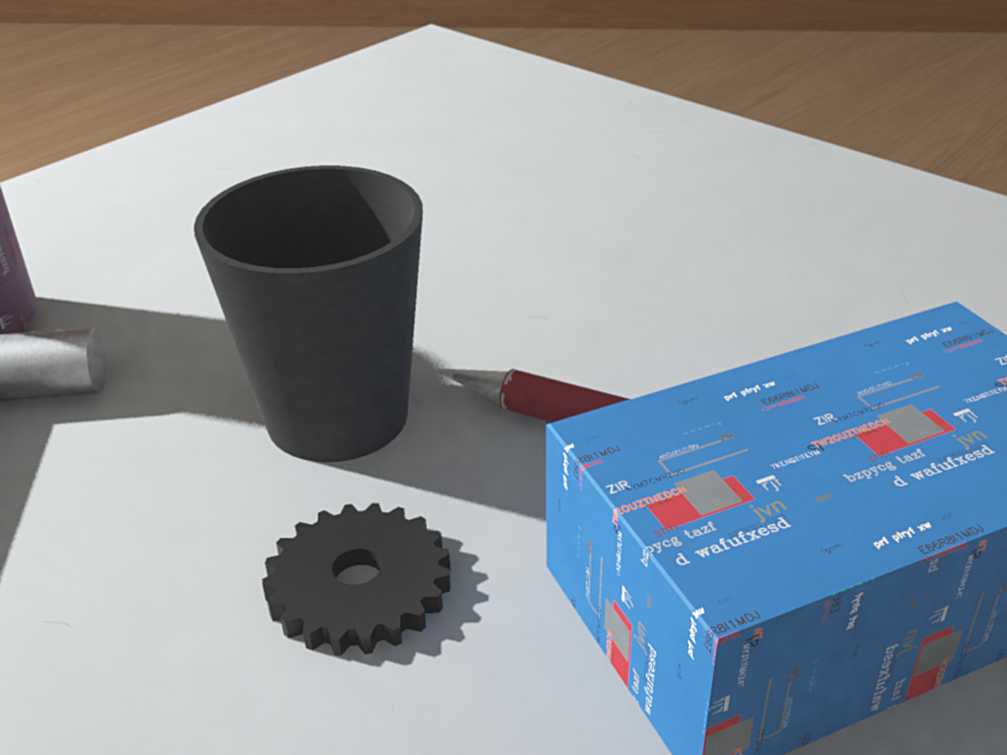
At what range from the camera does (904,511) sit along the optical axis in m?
0.303

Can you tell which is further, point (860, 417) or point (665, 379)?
point (665, 379)

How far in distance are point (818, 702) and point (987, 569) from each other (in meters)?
0.059

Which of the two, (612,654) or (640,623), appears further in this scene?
(612,654)

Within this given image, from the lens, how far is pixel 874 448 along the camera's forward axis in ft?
1.066

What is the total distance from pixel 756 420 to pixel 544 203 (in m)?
0.277

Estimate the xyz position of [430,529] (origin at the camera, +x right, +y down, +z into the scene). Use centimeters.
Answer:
(-2.6, 5.3, 39.1)

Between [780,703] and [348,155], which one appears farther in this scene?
[348,155]

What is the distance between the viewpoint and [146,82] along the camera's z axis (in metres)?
2.906

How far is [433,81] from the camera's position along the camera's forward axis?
28.66 inches

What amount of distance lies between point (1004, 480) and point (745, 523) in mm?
76

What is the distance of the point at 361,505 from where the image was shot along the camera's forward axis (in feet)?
1.317

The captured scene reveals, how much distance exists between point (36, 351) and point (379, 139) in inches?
10.79

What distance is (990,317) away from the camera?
1.610 feet

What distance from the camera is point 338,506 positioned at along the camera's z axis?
0.401 metres

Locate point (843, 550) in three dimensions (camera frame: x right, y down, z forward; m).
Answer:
(0.089, 0.045, 0.292)

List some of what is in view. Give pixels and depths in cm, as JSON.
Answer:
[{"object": "gear", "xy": [365, 606], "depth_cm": 35.2}]

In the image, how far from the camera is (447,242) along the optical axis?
55.5 cm
